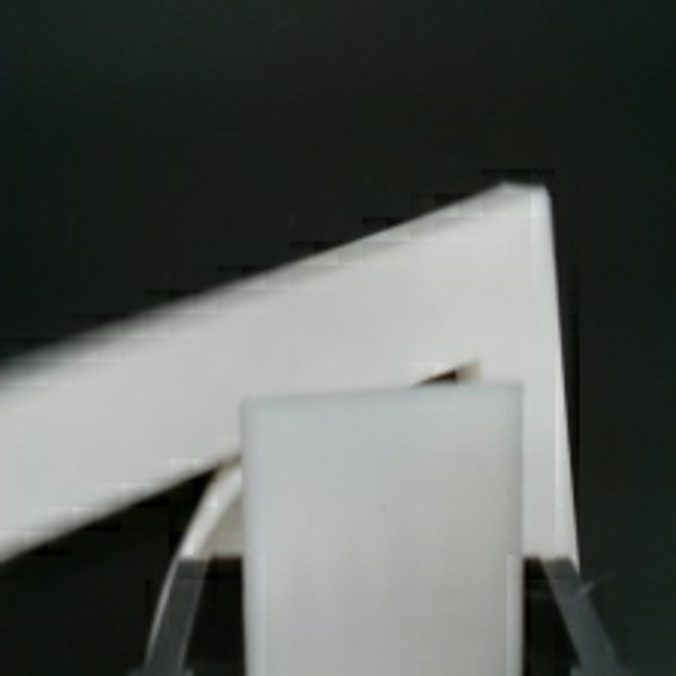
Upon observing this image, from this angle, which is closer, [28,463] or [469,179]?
[28,463]

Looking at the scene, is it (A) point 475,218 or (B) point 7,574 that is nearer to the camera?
(A) point 475,218

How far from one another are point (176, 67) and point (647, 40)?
0.14 meters

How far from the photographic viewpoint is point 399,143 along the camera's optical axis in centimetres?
14.3

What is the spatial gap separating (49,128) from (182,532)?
0.08 m

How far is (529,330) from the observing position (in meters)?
0.12

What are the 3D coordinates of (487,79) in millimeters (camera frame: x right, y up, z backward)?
(43, 42, -142)

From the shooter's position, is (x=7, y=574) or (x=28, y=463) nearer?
(x=28, y=463)

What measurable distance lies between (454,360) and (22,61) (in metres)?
0.13

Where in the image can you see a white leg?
(378, 520)

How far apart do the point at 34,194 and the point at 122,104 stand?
0.03 m

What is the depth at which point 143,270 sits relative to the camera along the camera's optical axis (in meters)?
0.14

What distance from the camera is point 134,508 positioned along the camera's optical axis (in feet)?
0.50

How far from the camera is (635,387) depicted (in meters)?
0.15

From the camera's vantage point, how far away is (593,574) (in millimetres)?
161

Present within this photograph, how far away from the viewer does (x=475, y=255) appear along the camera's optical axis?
122 millimetres

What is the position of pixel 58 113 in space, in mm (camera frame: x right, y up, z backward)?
(-83, 36, -139)

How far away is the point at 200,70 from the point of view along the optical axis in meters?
0.14
